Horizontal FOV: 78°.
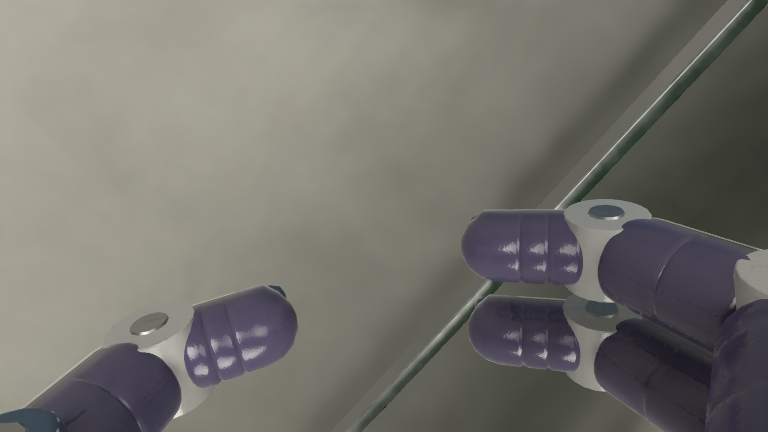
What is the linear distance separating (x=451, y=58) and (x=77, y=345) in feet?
3.137

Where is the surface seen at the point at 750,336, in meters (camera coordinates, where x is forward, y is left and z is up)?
(0.059, -0.046, -0.015)

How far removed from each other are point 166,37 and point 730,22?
2.651ft

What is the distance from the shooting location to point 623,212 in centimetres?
9.3

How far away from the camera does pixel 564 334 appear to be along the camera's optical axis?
103mm

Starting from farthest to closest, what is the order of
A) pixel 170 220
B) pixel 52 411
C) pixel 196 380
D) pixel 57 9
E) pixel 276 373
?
pixel 276 373 > pixel 170 220 > pixel 57 9 > pixel 196 380 > pixel 52 411

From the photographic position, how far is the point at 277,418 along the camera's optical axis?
1.100 m

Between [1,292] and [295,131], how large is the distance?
0.682m

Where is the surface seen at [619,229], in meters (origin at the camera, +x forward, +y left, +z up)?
(0.088, -0.044, -0.003)

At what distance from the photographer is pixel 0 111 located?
0.813 meters

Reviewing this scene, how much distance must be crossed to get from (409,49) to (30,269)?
33.15 inches

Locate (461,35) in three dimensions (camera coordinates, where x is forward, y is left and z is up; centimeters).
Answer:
(80.4, -13.2, 30.7)

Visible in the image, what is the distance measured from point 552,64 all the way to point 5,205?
102.8 centimetres

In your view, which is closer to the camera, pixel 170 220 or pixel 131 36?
pixel 131 36

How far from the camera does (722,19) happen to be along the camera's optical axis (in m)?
0.580

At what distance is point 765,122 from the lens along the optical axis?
888 millimetres

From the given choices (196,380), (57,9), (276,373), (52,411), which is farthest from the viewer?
(276,373)

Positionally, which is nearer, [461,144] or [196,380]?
[196,380]

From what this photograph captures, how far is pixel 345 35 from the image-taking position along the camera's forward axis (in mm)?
794

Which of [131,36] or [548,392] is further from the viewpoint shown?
[548,392]

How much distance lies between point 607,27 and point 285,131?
23.13 inches

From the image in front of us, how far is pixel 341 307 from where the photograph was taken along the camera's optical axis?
995mm

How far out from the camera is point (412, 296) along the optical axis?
993mm
